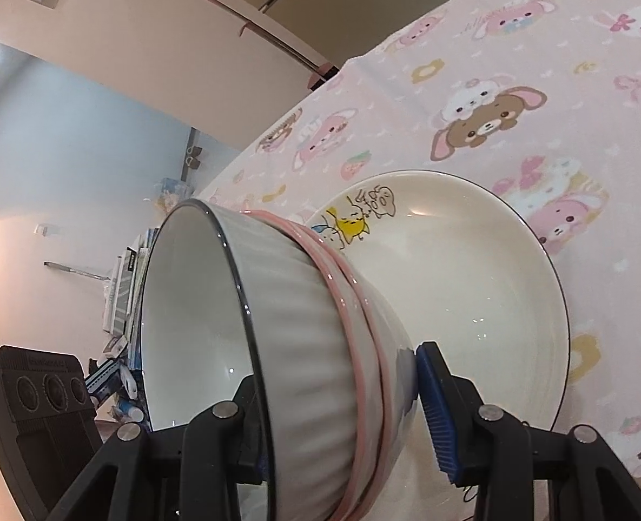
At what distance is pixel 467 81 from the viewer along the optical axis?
0.735 feet

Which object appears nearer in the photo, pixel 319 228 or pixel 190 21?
pixel 319 228

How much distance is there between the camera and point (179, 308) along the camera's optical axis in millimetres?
145

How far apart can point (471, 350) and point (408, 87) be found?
235mm

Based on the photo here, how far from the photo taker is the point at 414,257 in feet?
0.64

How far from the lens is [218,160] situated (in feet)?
8.54

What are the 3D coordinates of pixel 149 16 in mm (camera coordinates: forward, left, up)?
(1089, 836, 1129)

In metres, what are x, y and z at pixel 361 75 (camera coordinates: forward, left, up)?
(0.323, -0.041, 0.203)

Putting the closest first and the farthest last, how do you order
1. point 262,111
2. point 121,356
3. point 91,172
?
point 121,356 < point 262,111 < point 91,172

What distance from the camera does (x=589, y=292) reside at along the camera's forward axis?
0.428 ft

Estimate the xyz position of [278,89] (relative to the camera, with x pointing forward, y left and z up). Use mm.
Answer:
(1615, 241, 916)

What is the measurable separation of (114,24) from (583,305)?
6.168ft

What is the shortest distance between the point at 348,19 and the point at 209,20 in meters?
0.72

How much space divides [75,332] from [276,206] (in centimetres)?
226.8

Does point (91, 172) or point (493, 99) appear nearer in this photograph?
point (493, 99)

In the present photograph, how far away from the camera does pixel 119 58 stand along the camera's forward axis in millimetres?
1239

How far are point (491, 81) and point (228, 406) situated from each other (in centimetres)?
26.9

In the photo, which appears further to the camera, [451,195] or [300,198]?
[300,198]

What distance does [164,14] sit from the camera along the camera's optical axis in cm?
110.0

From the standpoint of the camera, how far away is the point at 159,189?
111.29 inches

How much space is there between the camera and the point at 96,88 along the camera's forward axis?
247.0 cm

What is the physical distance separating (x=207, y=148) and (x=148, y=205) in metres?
0.78

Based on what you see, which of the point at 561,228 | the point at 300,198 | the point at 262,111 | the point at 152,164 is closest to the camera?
the point at 561,228
